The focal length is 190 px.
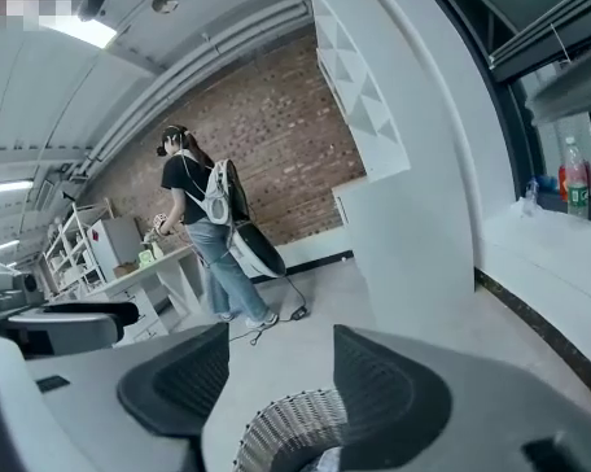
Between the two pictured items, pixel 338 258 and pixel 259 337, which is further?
pixel 338 258

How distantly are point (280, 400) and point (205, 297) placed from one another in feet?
6.998

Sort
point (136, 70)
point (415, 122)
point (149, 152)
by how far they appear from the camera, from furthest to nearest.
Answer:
point (149, 152) > point (136, 70) > point (415, 122)

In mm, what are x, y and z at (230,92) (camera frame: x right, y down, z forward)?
(-701, -1592, 1776)

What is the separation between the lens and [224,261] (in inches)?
49.07

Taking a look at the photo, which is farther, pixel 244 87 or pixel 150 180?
pixel 150 180

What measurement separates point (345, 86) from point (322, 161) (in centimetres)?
73.3

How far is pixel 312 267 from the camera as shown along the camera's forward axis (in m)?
2.130

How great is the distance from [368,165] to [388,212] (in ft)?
3.298

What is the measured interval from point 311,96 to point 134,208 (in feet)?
9.411

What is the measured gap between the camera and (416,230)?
83.8cm

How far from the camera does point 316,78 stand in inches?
64.35

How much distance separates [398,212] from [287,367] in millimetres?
969

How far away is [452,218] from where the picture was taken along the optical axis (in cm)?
79.8

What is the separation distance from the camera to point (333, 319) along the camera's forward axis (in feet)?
3.973

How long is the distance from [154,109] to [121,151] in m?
1.028

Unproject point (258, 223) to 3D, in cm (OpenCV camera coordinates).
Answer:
(-41.1, -13.8, 213.4)

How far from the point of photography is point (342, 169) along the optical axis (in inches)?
73.04

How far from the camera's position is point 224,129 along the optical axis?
189.7cm

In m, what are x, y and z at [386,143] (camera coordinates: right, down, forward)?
(0.534, -0.527, 1.012)

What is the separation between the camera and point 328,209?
1983 mm

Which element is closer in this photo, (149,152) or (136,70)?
(136,70)

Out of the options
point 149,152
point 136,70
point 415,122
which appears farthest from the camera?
point 149,152
